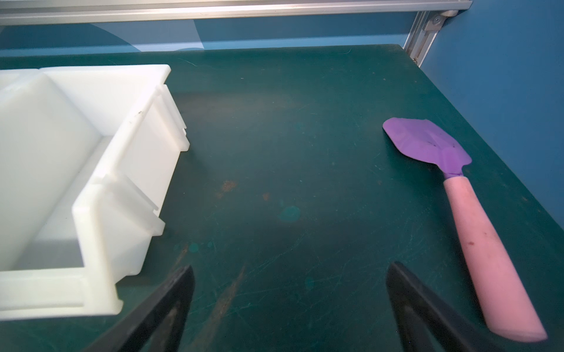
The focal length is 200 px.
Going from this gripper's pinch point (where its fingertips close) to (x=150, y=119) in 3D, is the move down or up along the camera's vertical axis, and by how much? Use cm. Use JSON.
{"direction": "up", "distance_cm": 8.3}

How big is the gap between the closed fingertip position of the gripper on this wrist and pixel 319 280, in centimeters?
7.4

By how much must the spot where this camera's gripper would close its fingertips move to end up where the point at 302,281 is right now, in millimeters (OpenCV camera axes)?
(16, 35, 57)

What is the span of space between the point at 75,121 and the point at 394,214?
0.328 meters

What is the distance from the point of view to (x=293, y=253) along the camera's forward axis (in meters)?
0.164

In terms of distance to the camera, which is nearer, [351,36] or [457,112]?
[457,112]

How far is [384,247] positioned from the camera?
16.6 cm

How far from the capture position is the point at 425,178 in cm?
20.5

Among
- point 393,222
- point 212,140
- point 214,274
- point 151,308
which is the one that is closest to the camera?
point 151,308

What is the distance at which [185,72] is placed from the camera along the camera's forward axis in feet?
1.082

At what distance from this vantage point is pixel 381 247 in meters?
0.166

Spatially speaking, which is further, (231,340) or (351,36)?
(351,36)

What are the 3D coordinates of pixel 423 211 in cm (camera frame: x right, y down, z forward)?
(13.1, 4.3, 18.4)

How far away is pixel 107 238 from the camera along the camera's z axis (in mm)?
117

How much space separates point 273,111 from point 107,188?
0.645 feet

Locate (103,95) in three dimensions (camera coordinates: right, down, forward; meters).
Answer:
(-0.177, -0.062, 0.195)

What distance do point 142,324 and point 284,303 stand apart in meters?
0.104

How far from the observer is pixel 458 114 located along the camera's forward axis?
0.879ft

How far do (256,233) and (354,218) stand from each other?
0.090 m

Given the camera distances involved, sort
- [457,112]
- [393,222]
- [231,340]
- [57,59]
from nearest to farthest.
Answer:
[231,340] → [393,222] → [457,112] → [57,59]

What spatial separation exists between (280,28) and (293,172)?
0.277m

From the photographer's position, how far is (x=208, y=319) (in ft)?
0.453

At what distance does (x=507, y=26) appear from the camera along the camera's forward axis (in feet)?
0.821

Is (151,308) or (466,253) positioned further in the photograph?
(466,253)

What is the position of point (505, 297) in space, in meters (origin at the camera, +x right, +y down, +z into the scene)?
(0.143, 0.082, 0.127)

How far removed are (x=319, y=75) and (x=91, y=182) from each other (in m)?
0.306

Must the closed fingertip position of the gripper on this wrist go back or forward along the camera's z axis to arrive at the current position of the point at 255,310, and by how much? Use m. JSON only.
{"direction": "forward", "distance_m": 0.047}
